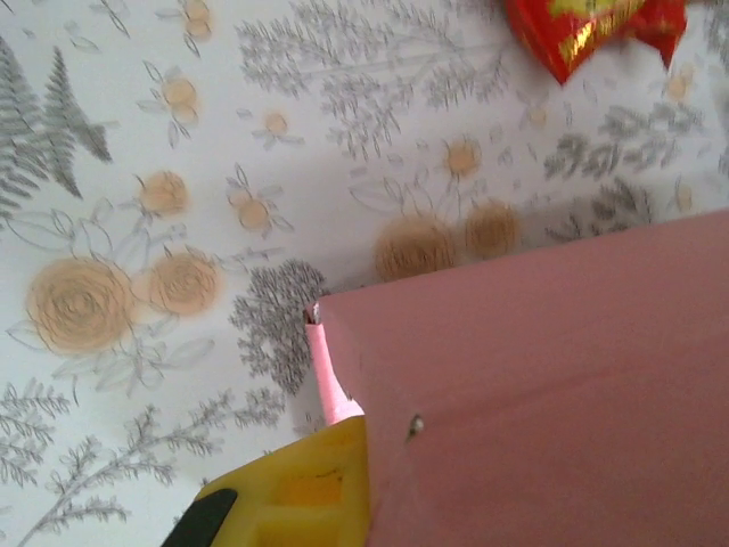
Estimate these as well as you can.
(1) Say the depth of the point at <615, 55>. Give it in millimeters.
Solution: 238 millimeters
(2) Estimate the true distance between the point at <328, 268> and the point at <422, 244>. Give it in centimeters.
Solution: 4.7 centimeters
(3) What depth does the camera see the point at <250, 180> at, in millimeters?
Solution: 199 millimeters
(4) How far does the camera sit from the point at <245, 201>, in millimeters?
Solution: 198 millimeters
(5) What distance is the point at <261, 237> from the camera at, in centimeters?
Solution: 20.0 centimeters
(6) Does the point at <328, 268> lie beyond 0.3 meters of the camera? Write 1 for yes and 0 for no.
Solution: 0
